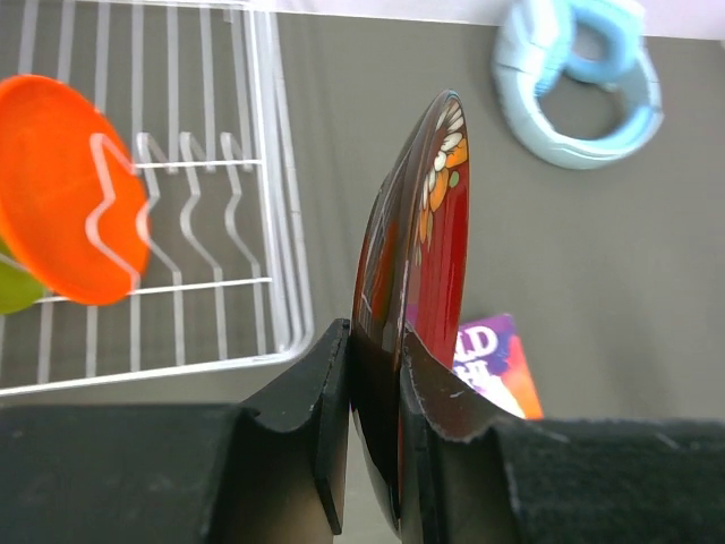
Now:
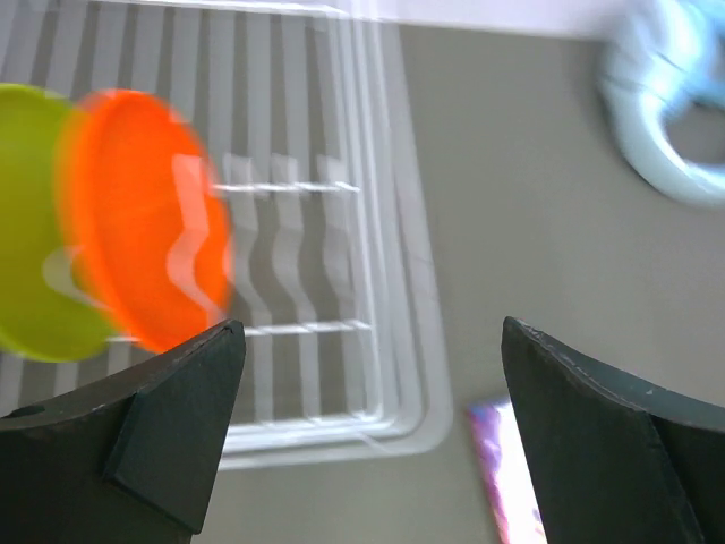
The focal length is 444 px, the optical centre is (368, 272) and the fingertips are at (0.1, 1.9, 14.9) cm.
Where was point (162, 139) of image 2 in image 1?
[61, 120]
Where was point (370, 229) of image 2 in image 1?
[273, 196]
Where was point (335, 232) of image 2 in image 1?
[242, 200]
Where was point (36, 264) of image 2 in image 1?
out of view
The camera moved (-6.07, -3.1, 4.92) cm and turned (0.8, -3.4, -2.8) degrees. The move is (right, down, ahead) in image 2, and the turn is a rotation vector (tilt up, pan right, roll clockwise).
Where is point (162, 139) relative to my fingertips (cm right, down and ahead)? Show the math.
In image 1: (61, 120)
Lens distortion: small
Without the rotation = (61, 120) rotated by (-0.8, 3.4, 2.8) degrees = (107, 119)
Parallax in x = 107 − 162 = -55 px
Pixels from centre = 107 − 368 = -261 px
Depth = (focal length × move right − pixels from centre × move ahead) ÷ parallax = (444 × (-6.07) − (-261) × 4.92) ÷ (-55) = (-2695.08 − (-1284.12)) ÷ (-55) = -1410.96 ÷ (-55) = 25.7 cm
Right of the camera = (x − centre x) × depth ÷ focal length = (162 − 368) × 25.7 ÷ 444 = -11.9 cm
Down from the camera = (y − centre y) × depth ÷ focal length = (139 − 272) × 25.7 ÷ 444 = -7.7 cm
From the fingertips = (right, down, depth) − fingertips = (-11.9, -7.7, 25.7) − (0.1, 1.9, 14.9) = (-12.0, -9.6, 10.8) cm
Would the fingertips close on that exact spot? no
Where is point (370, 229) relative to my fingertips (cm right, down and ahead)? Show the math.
In image 1: (273, 196)
Lens distortion: small
Without the rotation = (273, 196) rotated by (-0.8, 3.4, 2.8) degrees = (304, 199)
Parallax in x = 304 − 370 = -66 px
Pixels from centre = 304 − 368 = -64 px
Depth = (focal length × move right − pixels from centre × move ahead) ÷ parallax = (444 × (-6.07) − (-64) × 4.92) ÷ (-66) = (-2695.08 − (-314.88)) ÷ (-66) = -2380.2 ÷ (-66) = 36.1 cm
Right of the camera = (x − centre x) × depth ÷ focal length = (370 − 368) × 36.1 ÷ 444 = 0.2 cm
Down from the camera = (y − centre y) × depth ÷ focal length = (229 − 272) × 36.1 ÷ 444 = -3.5 cm
From the fingertips = (right, down, depth) − fingertips = (0.2, -3.5, 36.1) − (0.1, 1.9, 14.9) = (0.1, -5.4, 21.2) cm
Would the fingertips close on that exact spot? no
